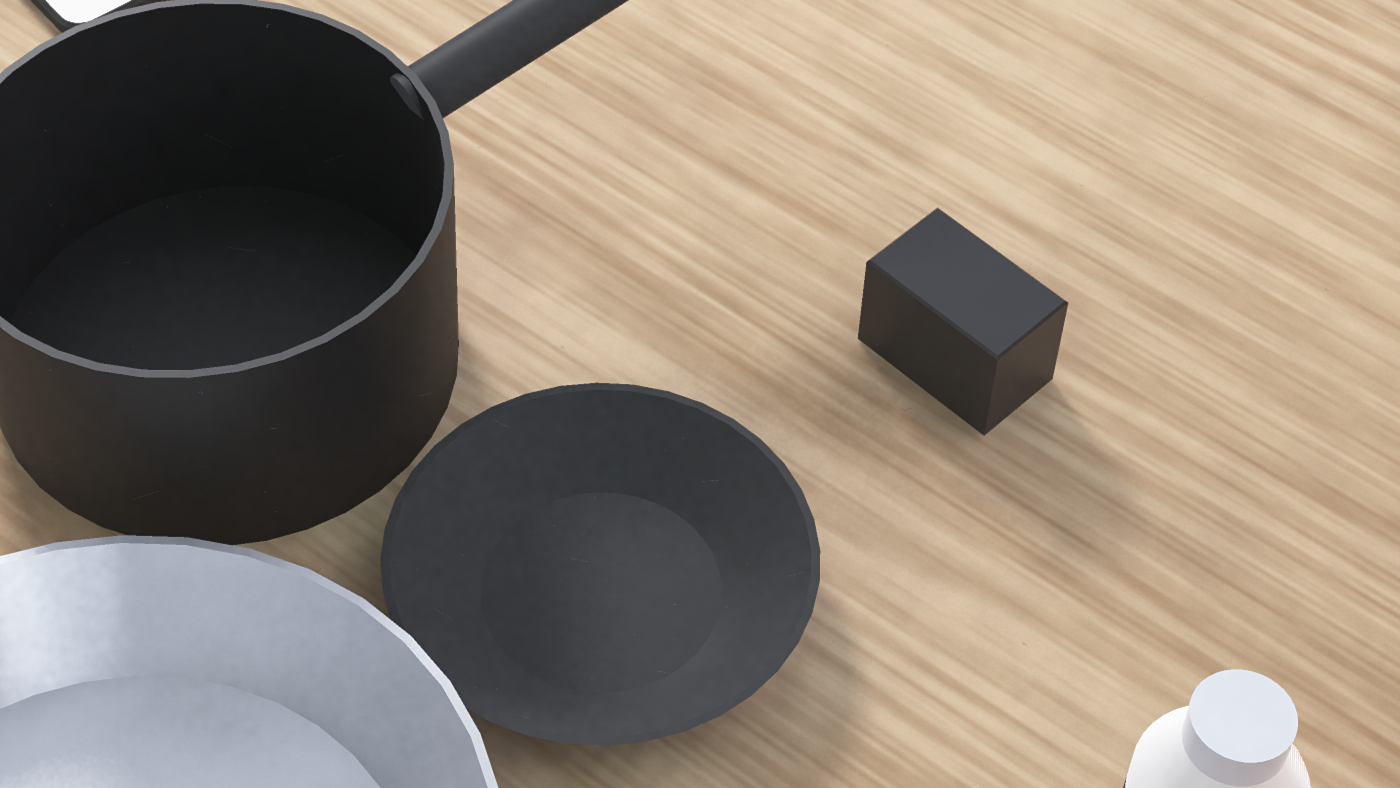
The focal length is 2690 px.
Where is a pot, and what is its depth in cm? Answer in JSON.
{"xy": [234, 252], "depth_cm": 98.7}
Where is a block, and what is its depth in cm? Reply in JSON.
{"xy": [961, 320], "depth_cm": 92.4}
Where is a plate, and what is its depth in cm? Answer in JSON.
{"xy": [602, 563], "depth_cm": 90.6}
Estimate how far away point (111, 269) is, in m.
0.98
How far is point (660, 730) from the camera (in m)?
0.84
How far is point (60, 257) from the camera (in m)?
0.98
